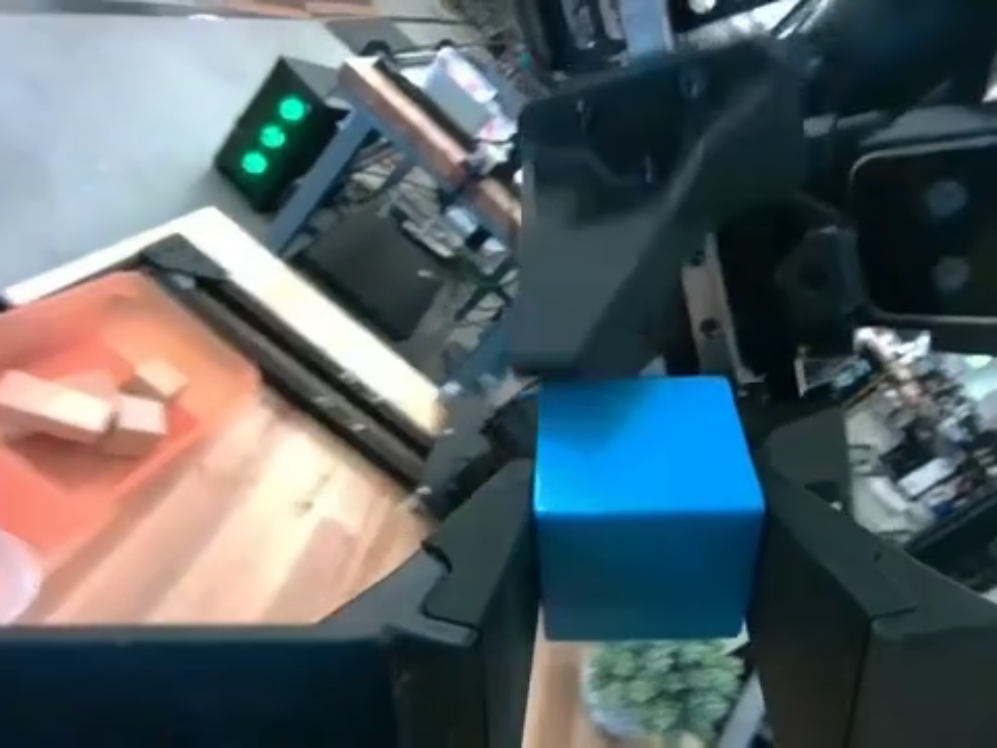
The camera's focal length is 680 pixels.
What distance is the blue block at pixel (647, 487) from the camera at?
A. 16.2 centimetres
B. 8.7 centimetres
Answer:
B.
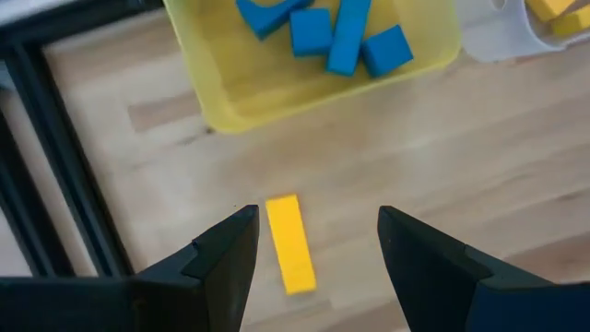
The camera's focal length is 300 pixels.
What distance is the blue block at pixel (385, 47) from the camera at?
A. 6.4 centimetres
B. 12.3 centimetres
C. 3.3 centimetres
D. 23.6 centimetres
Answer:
D.
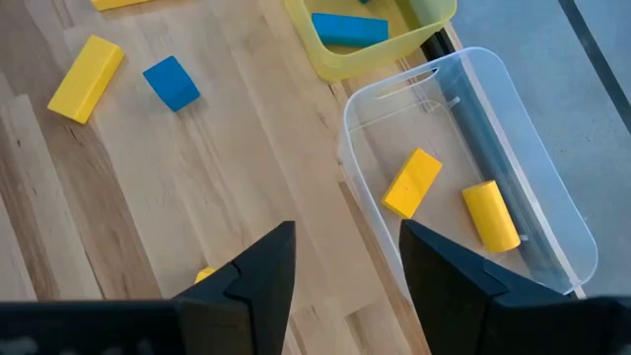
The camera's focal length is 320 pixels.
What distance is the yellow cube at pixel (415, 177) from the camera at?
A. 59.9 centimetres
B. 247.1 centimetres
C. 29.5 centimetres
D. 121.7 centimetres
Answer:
C.
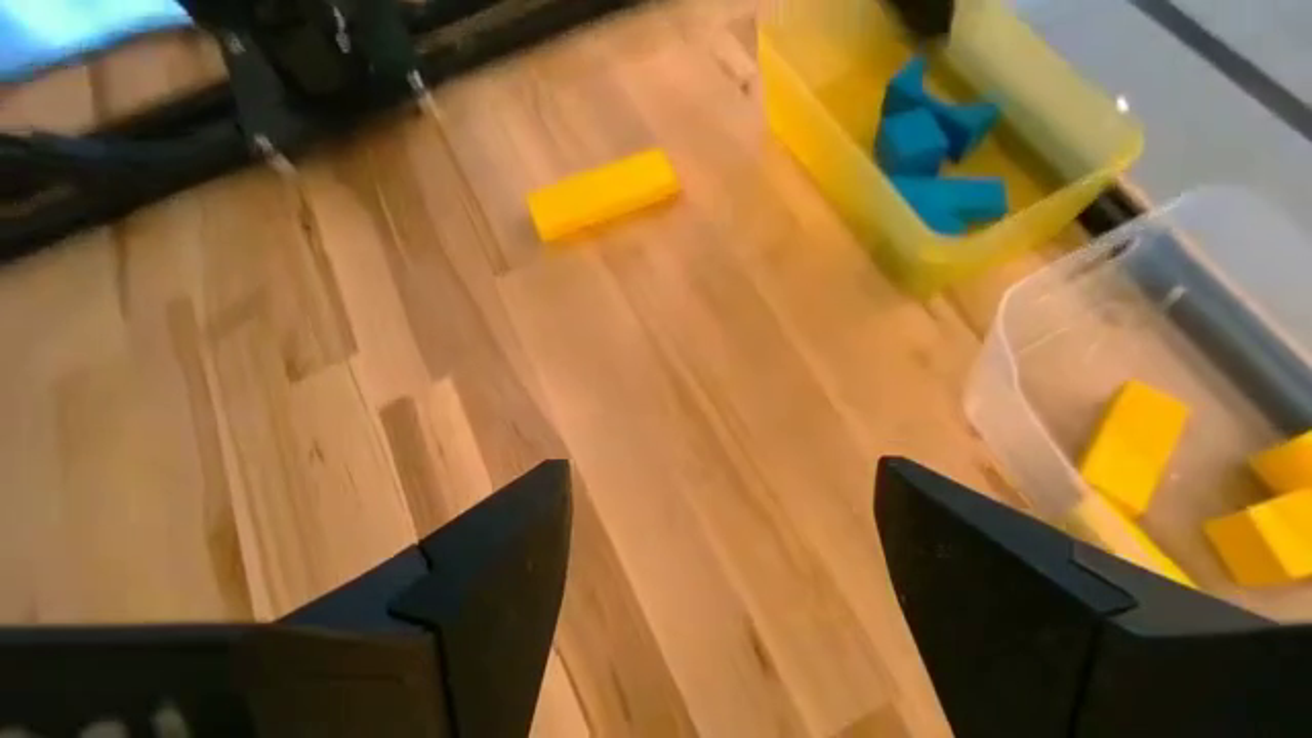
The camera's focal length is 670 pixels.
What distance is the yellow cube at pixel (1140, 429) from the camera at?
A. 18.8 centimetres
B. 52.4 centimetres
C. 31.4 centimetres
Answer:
C.
